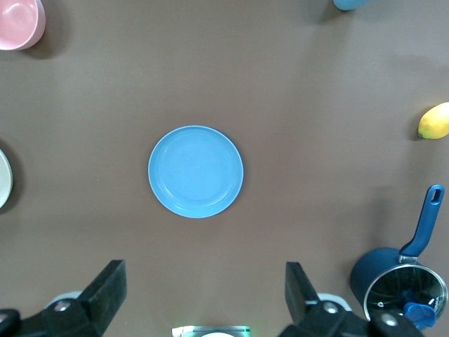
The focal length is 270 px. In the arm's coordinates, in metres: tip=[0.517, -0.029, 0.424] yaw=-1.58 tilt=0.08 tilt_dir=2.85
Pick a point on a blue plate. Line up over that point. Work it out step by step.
Blue plate: at (195, 166)
Spot straight below the gripper: (223, 159)
Error right in the image ≈ -0.061 m
Error up in the image ≈ -0.016 m
Image right, in the arm's axes = (cos(yaw), sin(yaw)) = (cos(-1.58), sin(-1.58)) = (-0.009, -1.000)
Image up, in the arm's axes = (-sin(yaw), cos(yaw)) = (1.000, -0.009)
Move = error right · image right + error up · image up = -0.061 · (-0.009, -1.000) + (-0.016) · (1.000, -0.009) = (-0.015, 0.061) m
Target = tip + move = (0.517, -0.029) + (-0.015, 0.061) = (0.502, 0.032) m
Length of the move = √((-0.015)² + 0.061²) = 0.063 m
Lined up already (within 0.02 m)? 0.063 ≥ 0.02, so no
